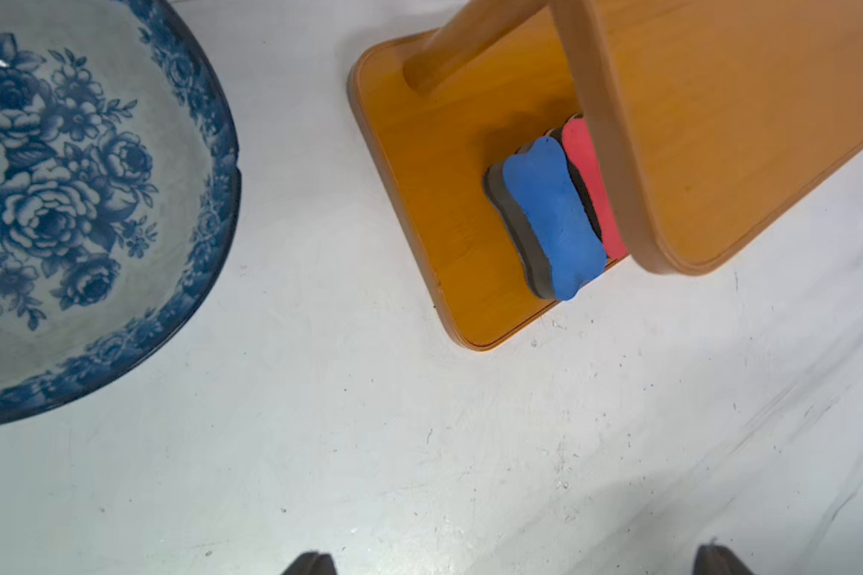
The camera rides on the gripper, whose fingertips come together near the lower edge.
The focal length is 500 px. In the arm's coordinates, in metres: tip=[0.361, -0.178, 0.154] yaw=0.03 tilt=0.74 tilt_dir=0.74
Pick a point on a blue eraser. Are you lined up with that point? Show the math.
Blue eraser: pixel (533, 194)
Where the gripper would land, going straight down: (315, 411)
Gap right in the picture ~ 0.088 m
Gap up in the picture ~ 0.086 m
Picture right, in the arm's axes = (cos(yaw), sin(yaw)) = (cos(0.03), sin(0.03)) = (1.000, 0.030)
Picture up, in the arm's axes = (-sin(yaw), cos(yaw)) = (-0.030, 1.000)
Move = gap right * picture right + gap up * picture up = 0.088 * (1.000, 0.030) + 0.086 * (-0.030, 1.000) = (0.085, 0.089) m
Goal = tip + move = (0.361, -0.178) + (0.085, 0.089) = (0.446, -0.089) m
Length of the move = sqrt(0.085**2 + 0.089**2) = 0.123 m
Lined up (within 0.02 m)? 0.123 >= 0.02, so no
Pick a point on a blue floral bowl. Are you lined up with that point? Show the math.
Blue floral bowl: pixel (2, 141)
Where the gripper would land, going straight down: (315, 411)
Gap right in the picture ~ -0.091 m
Gap up in the picture ~ 0.091 m
Picture right, in the arm's axes = (cos(yaw), sin(yaw)) = (cos(0.03), sin(0.03)) = (1.000, 0.030)
Picture up, in the arm's axes = (-sin(yaw), cos(yaw)) = (-0.030, 1.000)
Move = gap right * picture right + gap up * picture up = -0.091 * (1.000, 0.030) + 0.091 * (-0.030, 1.000) = (-0.094, 0.088) m
Goal = tip + move = (0.361, -0.178) + (-0.094, 0.088) = (0.267, -0.090) m
Length of the move = sqrt((-0.094)**2 + 0.088**2) = 0.129 m
Lined up (within 0.02 m)? 0.129 >= 0.02, so no
